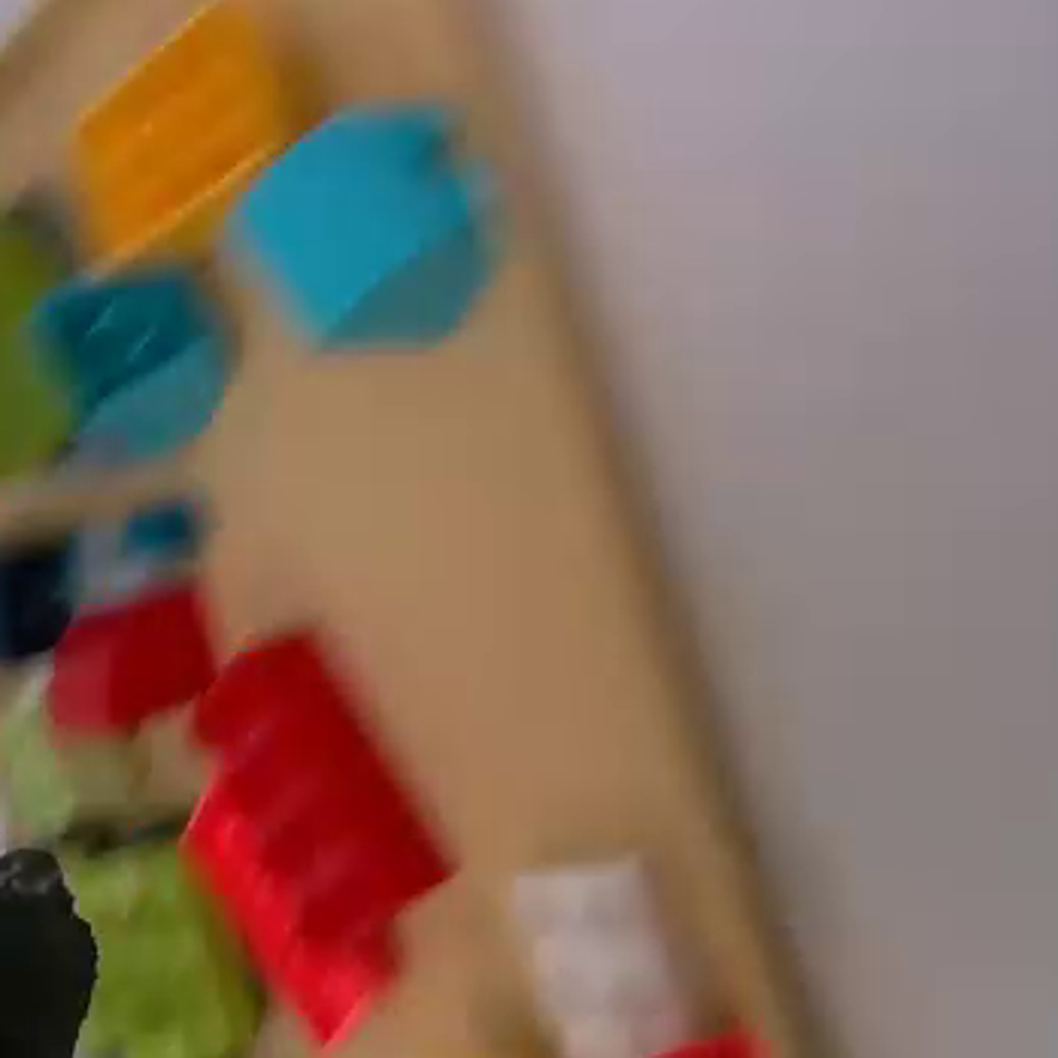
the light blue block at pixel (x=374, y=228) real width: 0.043 m.
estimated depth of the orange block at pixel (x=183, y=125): 0.225 m.
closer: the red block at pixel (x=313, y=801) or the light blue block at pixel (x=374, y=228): The light blue block.
